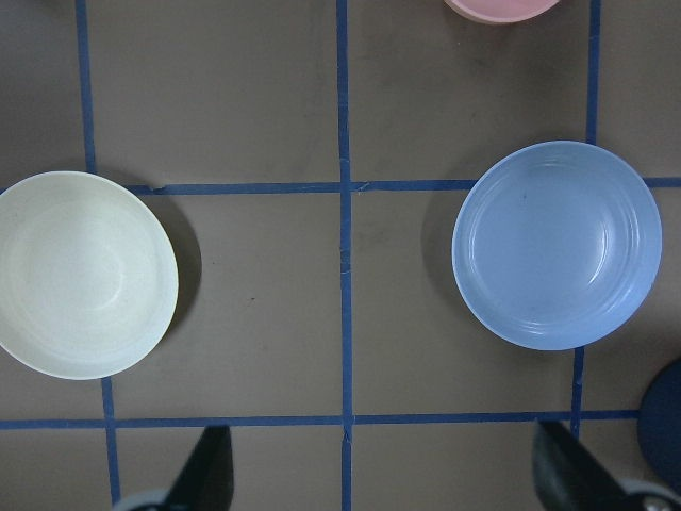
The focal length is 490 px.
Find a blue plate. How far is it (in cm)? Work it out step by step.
Position in the image: (557, 244)
Endpoints: (452, 245), (661, 245)
Apparent span = 661 - 452 = 209 px
Physical span ~ 19.7 cm
Distance from the camera = focal length * physical span / apparent span = 490 * 19.7 / 209 = 46.2 cm
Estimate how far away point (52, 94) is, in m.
0.47
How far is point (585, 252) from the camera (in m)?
0.49
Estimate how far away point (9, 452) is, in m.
0.52
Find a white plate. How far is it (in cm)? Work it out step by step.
Position in the image: (88, 268)
Endpoints: (88, 175), (88, 378)
Apparent span = 378 - 175 = 203 px
Physical span ~ 19.8 cm
Distance from the camera = focal length * physical span / apparent span = 490 * 19.8 / 203 = 47.8 cm
